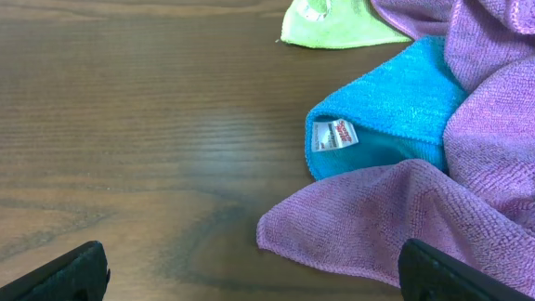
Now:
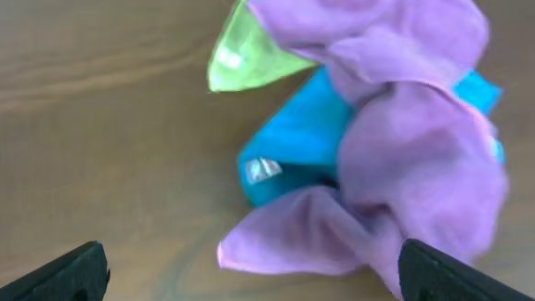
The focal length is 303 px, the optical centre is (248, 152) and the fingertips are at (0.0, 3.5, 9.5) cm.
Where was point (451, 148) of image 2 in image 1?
out of view
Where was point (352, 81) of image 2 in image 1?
[482, 38]
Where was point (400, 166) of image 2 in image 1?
out of view
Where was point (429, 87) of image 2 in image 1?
out of view
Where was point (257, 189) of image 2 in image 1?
[322, 159]
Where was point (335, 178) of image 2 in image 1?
[439, 160]
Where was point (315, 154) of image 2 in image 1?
[413, 127]
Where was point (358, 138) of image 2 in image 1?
[490, 104]
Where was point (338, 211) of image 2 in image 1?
[459, 190]
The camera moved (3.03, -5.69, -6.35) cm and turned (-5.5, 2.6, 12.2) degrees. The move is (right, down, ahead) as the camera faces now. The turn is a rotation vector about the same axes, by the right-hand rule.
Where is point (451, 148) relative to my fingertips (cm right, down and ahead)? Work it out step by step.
Match in image 1: out of view, so can't triangulate
Depth by eye ≈ 22.1 cm
Right of the camera ≈ 15.1 cm
Down from the camera ≈ -0.3 cm
From the fingertips = (right, down, depth) − fingertips = (15.1, -0.3, 22.1) − (0.0, 3.5, 9.5) = (15.1, -3.8, 12.6) cm
Would the fingertips close on that exact spot? no
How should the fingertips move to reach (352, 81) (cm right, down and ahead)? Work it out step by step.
Match in image 1: (482, 38)
Lens distortion: small
Corrected for the turn = (482, 38) rotated by (5.5, -2.6, -12.2) degrees = (439, -39)
Shift in y = -39 − 81 = -120 px
Pixels from centre = -39 − 152 = -191 px
Depth = (focal length × move down − pixels from centre × move ahead) / shift = (303 × (-5.69) − (-191) × (-6.35)) / (-120) = (-1724.07 − 1212.85) / (-120) = -2936.92 / (-120) = 24.5 cm
Right of the camera ≈ 8.5 cm
Down from the camera ≈ -5.8 cm
From the fingertips = (right, down, depth) − fingertips = (8.5, -5.8, 24.5) − (0.0, 3.5, 9.5) = (8.5, -9.3, 15.0) cm
Would the fingertips close on that exact spot? no
